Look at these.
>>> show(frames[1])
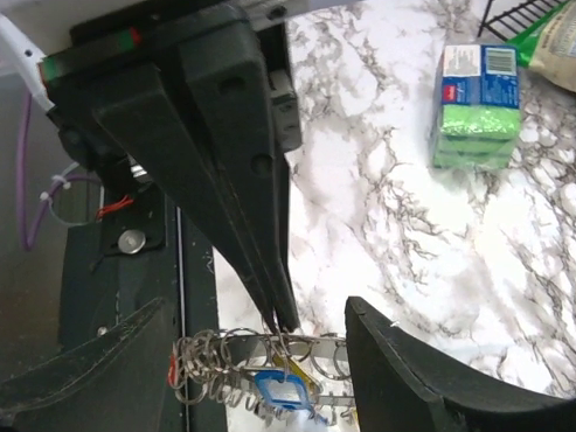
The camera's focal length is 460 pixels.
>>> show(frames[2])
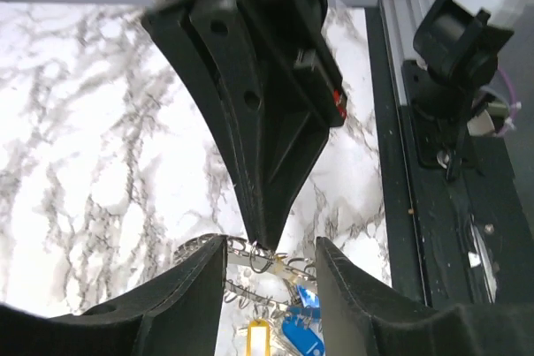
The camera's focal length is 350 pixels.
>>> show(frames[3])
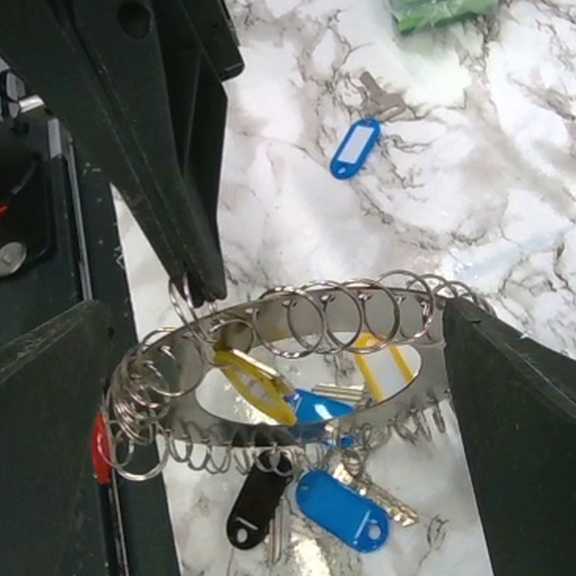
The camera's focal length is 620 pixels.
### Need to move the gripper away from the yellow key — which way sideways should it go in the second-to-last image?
right

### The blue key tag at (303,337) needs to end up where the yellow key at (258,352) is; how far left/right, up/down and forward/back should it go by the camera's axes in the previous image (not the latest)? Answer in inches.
1.7 left, then 0.5 down, then 0.1 back

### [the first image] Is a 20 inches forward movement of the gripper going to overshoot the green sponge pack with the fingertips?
Yes

